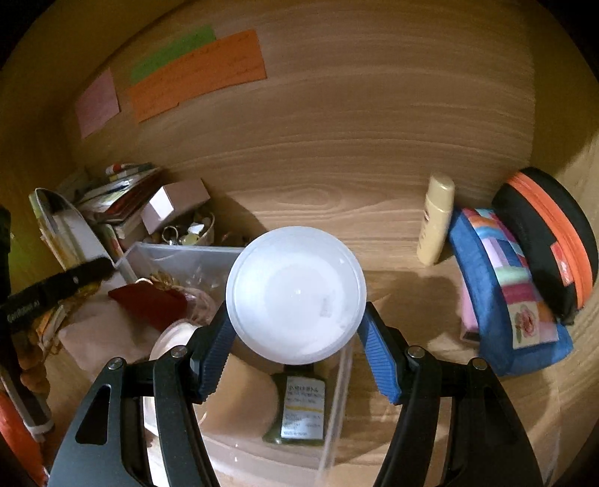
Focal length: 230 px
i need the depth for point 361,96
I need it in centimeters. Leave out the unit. 18.8
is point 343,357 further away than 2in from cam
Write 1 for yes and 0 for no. 1
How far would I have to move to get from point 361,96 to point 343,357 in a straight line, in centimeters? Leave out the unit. 22.6
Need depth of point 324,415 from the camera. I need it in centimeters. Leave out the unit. 11.7
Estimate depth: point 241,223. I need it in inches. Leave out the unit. 12.7
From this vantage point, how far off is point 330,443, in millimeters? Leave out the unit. 76
